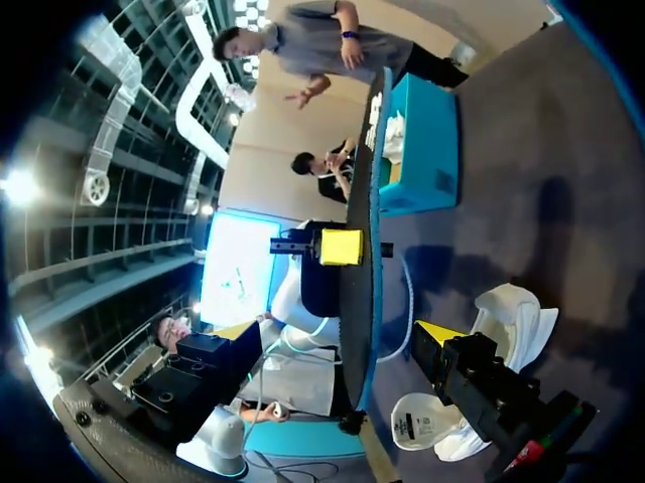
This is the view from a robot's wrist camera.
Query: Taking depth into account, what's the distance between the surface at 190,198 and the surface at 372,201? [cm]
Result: 557.0
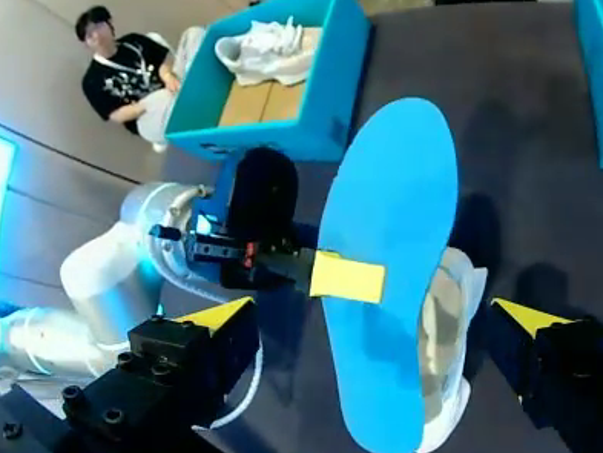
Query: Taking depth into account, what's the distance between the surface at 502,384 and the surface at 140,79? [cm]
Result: 182.4
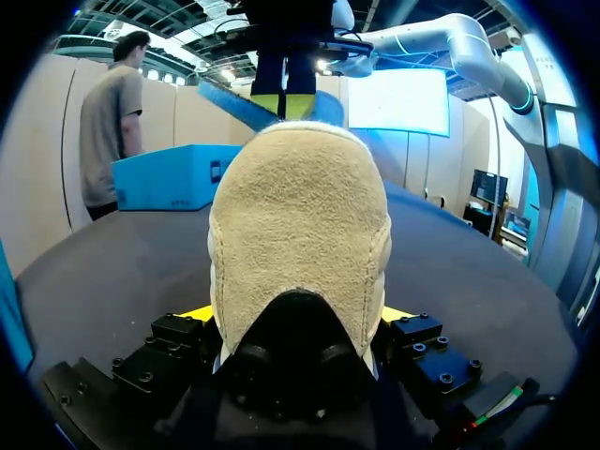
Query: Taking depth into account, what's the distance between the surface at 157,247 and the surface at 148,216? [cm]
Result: 19.1
